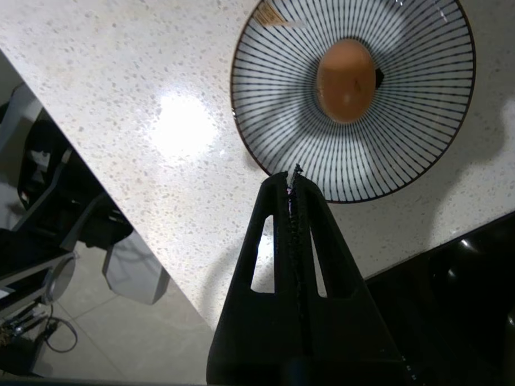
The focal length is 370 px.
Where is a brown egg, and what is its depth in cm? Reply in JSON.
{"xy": [345, 72], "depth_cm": 26.0}
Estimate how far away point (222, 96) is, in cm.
31.4
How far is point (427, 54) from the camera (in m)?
0.28
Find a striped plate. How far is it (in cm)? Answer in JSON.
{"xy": [362, 158], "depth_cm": 31.8}
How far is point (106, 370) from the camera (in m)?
1.40
